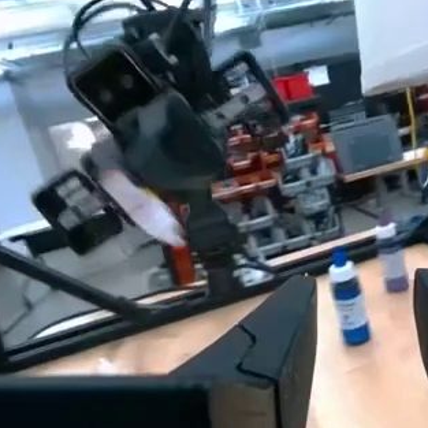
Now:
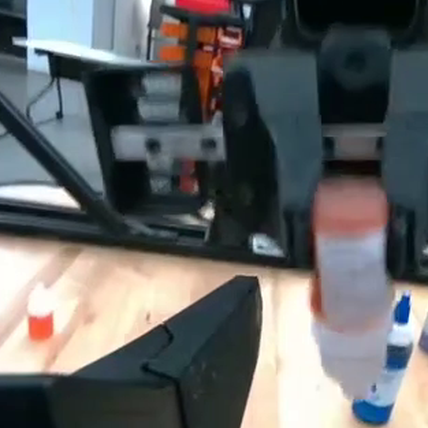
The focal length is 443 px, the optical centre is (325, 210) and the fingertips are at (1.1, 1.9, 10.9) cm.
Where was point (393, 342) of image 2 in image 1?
[334, 280]
